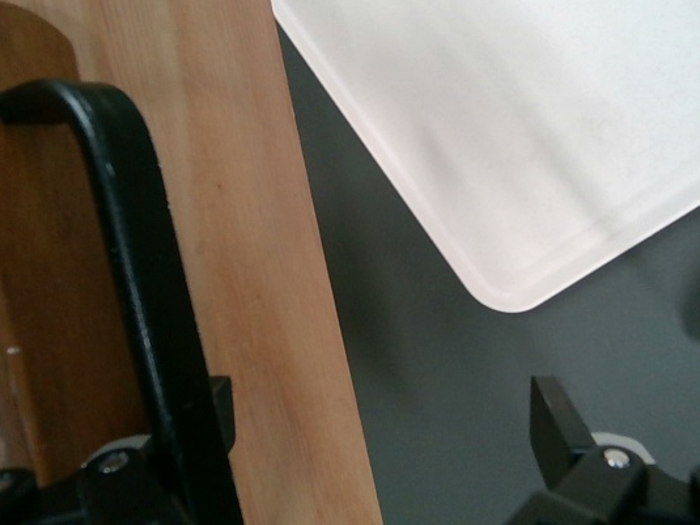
(1) Give the pixel coordinates of the handle.
Solution: <143, 263>
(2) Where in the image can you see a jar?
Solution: no jar in this image
